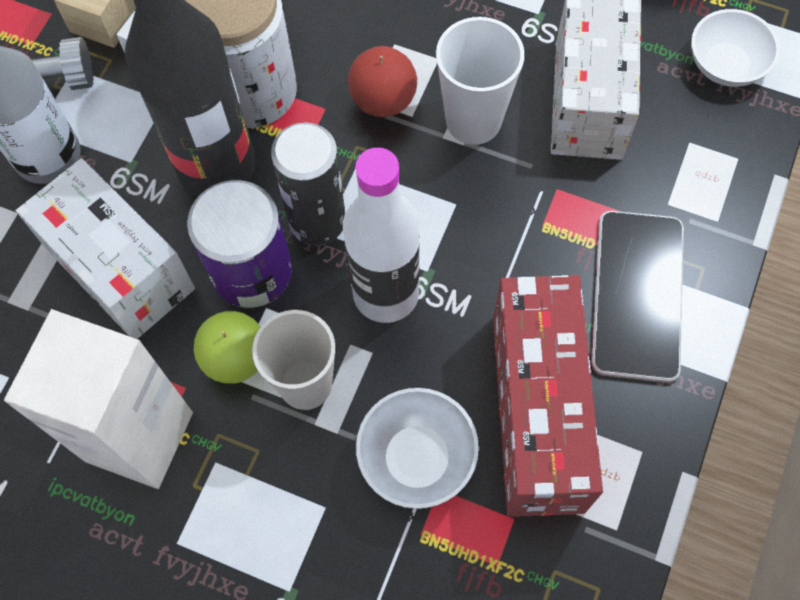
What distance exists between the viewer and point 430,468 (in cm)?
87.2

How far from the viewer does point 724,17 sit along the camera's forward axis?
1.012 meters

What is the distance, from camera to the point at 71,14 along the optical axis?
39.77 inches

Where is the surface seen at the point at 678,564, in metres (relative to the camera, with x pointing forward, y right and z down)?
(1.637, 0.439, 0.417)

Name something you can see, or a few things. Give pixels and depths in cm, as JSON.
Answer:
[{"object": "box", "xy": [101, 398], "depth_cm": 70.5}]

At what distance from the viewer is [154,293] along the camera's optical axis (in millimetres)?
886

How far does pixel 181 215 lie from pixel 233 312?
138 millimetres

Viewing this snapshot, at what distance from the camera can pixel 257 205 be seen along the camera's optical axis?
0.847 meters

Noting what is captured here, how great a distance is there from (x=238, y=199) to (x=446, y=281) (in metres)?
0.207

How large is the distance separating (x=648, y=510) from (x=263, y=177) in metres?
0.460

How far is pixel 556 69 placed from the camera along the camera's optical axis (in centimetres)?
100.2

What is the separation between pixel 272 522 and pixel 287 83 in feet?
1.319

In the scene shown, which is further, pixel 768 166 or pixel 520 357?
pixel 768 166

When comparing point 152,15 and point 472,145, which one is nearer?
point 152,15

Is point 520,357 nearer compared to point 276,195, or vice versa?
point 520,357

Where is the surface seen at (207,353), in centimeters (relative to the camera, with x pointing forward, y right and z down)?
(86.2, -16.0, 4.4)

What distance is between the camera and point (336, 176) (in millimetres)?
863

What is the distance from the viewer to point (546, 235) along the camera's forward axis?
3.131 ft
